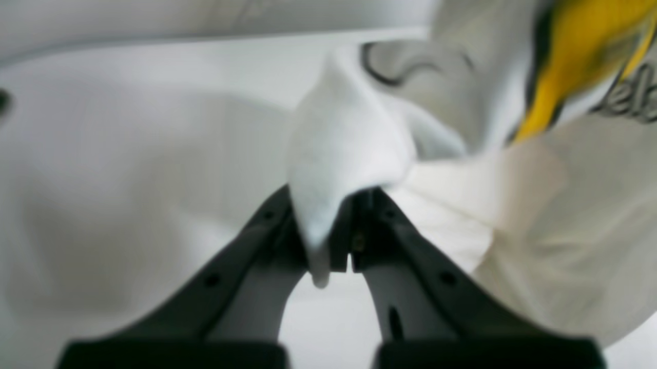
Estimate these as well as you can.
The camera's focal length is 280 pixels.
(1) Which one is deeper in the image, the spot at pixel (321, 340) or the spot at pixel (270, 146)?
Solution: the spot at pixel (270, 146)
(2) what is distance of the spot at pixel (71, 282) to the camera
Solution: around 22.7 centimetres
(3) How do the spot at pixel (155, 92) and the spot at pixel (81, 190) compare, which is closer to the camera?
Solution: the spot at pixel (81, 190)
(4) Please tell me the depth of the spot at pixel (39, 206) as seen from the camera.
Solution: around 25.5 centimetres
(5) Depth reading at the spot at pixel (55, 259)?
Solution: around 23.4 centimetres
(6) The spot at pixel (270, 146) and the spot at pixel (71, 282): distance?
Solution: around 21.0 centimetres
